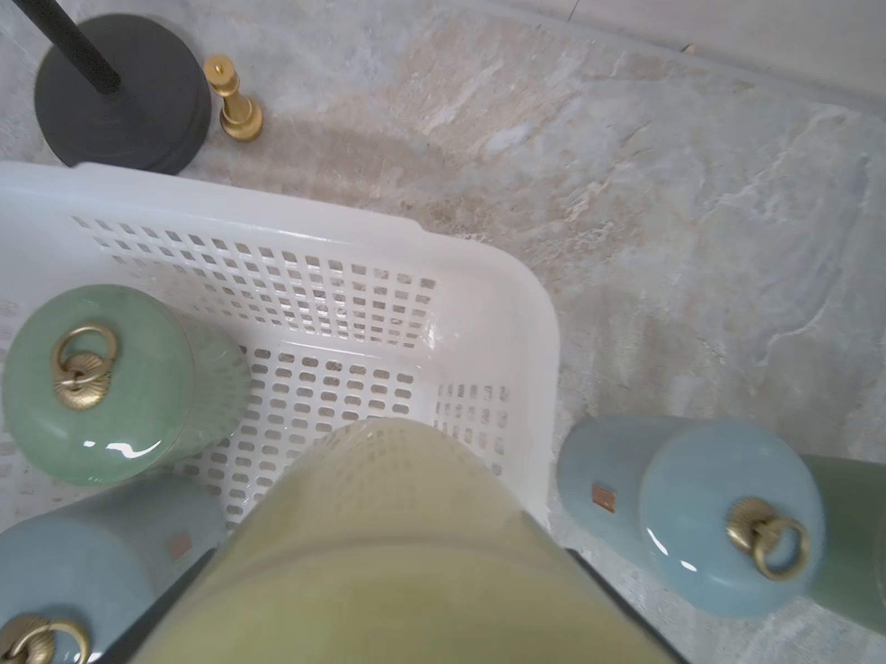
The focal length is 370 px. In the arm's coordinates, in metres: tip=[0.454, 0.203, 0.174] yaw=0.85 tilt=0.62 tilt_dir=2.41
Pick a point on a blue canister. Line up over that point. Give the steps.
Blue canister: pixel (706, 518)
Going straight down, the gripper lands at: (389, 468)
Gap right in the picture ≈ 0.136 m
Gap up in the picture ≈ -0.007 m
Picture right, in the arm's axes = (cos(yaw), sin(yaw)) = (cos(0.85), sin(0.85)) = (0.660, 0.751)
Picture up, in the arm's axes = (-sin(yaw), cos(yaw)) = (-0.751, 0.660)
Move = gap right × picture right + gap up × picture up = 0.136 × (0.660, 0.751) + (-0.007) × (-0.751, 0.660) = (0.095, 0.098) m
Goal = tip + move = (0.454, 0.203) + (0.095, 0.098) = (0.549, 0.301) m
Distance to move = √(0.095² + 0.098²) = 0.136 m
Lined up already (within 0.02 m)? 0.136 ≥ 0.02, so no
